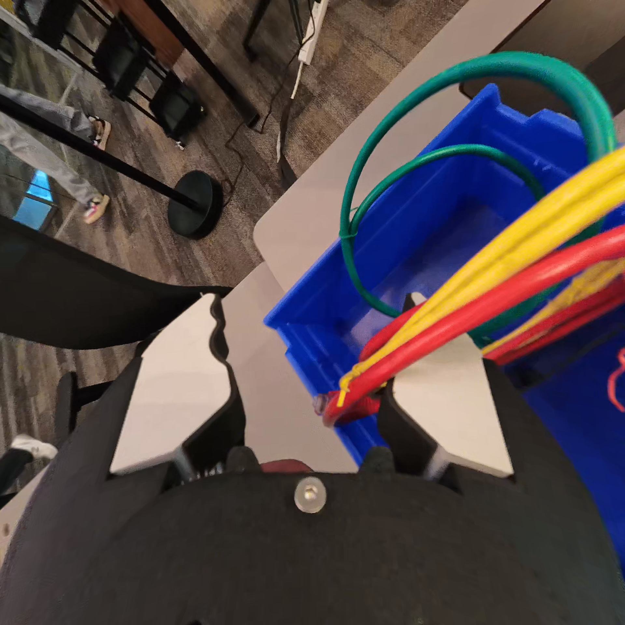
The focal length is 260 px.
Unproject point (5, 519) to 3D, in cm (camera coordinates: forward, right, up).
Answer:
(76.6, -89.8, -60.5)

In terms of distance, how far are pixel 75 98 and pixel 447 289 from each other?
387.1cm

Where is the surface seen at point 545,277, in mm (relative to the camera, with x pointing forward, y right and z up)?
(60, 53, 8)

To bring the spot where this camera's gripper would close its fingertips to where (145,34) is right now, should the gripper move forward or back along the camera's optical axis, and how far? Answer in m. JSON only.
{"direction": "forward", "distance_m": 1.464}

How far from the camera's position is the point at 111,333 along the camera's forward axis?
2.443ft

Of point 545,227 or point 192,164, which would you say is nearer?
point 545,227

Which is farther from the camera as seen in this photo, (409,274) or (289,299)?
(409,274)

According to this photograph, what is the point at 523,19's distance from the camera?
0.237m

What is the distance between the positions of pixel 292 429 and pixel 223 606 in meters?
0.352

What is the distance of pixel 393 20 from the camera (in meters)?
1.086

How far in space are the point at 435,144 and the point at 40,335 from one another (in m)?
0.980

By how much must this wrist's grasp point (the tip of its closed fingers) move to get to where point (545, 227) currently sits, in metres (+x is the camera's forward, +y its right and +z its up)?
(-0.080, 0.055, 0.010)

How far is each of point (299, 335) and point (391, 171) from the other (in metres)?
0.202

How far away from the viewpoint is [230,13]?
5.119 ft

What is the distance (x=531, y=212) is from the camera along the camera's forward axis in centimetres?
6.5

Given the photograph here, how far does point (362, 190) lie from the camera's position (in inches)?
11.59

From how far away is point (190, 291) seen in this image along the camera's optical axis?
26.32 inches

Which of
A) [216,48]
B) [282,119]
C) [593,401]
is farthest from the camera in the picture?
[216,48]

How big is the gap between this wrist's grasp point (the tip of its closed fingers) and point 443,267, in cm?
16.4

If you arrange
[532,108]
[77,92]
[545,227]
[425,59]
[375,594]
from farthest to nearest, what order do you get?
[77,92] > [425,59] > [532,108] > [545,227] > [375,594]

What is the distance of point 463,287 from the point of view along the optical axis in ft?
0.234

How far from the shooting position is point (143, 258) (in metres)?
1.731

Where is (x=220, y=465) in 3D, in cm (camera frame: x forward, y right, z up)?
(7.4, -2.6, -4.3)

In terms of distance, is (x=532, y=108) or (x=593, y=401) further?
(x=532, y=108)

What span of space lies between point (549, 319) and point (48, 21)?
186.0cm

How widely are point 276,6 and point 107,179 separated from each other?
5.433 ft

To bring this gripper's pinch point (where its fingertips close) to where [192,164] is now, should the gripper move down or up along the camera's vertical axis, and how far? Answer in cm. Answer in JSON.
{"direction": "up", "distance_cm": 88.7}
